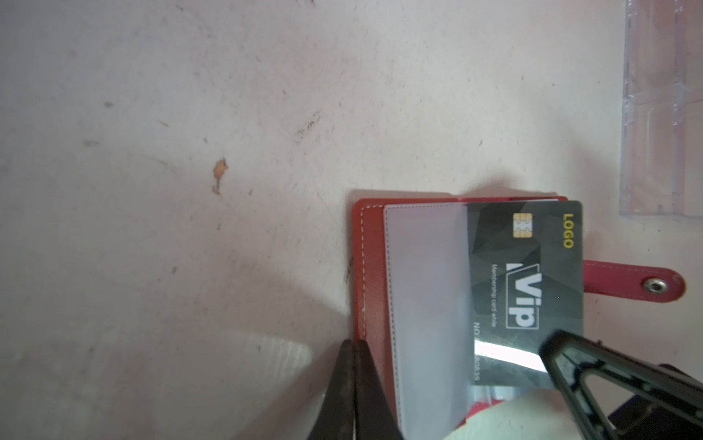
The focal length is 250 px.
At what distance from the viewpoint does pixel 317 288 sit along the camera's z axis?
92 millimetres

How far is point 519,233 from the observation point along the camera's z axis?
0.117m

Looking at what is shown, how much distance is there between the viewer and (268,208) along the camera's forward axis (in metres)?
0.084

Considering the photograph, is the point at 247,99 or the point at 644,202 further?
the point at 644,202

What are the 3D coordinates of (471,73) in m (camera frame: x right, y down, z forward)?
(0.061, -0.069, 0.127)

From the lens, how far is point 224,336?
7.9 centimetres

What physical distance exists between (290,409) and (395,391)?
3.8cm

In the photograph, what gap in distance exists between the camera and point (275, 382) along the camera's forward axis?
86 mm

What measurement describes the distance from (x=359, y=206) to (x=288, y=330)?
50 mm

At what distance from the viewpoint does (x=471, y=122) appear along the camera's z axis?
127 mm

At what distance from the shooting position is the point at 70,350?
63 mm

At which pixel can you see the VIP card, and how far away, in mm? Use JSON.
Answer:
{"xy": [532, 266], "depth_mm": 118}

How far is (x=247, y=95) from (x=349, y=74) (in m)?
0.040

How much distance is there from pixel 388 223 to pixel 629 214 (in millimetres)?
255

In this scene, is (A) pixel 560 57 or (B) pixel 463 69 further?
(A) pixel 560 57

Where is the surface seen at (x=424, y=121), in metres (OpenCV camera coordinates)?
(0.033, -0.041, 0.113)

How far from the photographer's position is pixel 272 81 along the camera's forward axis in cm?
8.5

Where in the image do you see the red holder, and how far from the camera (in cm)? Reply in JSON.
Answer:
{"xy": [374, 266], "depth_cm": 9.3}

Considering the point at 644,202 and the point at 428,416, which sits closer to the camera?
the point at 428,416

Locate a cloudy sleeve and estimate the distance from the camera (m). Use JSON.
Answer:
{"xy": [426, 304], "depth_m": 0.101}
